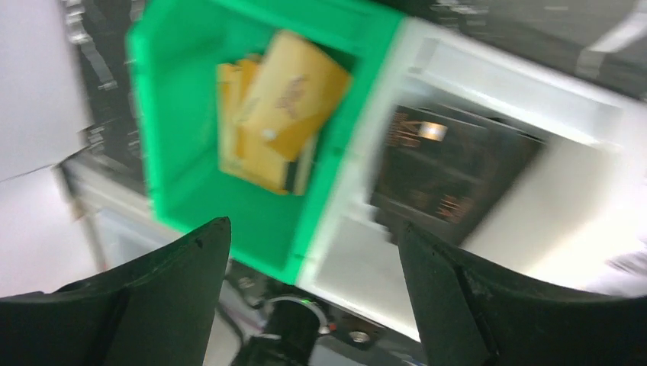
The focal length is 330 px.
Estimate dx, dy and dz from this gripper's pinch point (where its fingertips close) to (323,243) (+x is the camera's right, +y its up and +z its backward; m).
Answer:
(0.006, -0.018, -0.058)

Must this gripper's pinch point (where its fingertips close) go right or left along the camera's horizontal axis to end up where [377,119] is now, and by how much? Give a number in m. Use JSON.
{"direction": "right", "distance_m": 0.032}

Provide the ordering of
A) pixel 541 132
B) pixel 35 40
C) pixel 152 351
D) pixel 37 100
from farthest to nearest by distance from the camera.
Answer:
pixel 37 100, pixel 35 40, pixel 541 132, pixel 152 351

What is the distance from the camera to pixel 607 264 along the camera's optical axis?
226 mm

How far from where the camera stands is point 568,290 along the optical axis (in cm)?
7.1

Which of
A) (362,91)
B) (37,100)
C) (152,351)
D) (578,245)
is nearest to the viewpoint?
(152,351)

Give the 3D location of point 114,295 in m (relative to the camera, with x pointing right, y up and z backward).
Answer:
(-0.042, -0.023, -0.067)

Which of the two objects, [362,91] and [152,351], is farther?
[362,91]

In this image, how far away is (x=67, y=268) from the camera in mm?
460

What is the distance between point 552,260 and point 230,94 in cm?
26.6

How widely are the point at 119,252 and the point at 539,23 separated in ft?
1.78

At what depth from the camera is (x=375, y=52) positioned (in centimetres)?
15.6

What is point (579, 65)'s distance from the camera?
0.574ft

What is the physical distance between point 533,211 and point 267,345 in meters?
0.25

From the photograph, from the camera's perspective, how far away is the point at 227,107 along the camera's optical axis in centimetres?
24.9

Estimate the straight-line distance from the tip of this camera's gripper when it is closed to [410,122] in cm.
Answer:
10.1

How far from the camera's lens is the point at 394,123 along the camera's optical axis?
0.21 m

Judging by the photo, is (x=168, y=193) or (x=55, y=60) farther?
(x=55, y=60)

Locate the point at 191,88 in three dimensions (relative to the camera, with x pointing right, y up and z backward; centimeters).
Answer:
(-8.7, 6.7, -22.5)

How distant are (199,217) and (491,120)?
0.21 metres

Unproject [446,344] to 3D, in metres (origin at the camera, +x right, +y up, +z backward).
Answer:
(0.038, -0.046, -0.095)

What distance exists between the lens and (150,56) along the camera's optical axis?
0.18 metres

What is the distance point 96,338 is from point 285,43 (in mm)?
185

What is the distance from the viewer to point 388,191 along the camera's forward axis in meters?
0.24

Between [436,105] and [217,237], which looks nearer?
[217,237]

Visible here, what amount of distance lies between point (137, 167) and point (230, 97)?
0.565 feet

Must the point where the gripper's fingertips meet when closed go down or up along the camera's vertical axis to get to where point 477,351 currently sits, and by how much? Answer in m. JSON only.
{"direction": "down", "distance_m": 0.022}
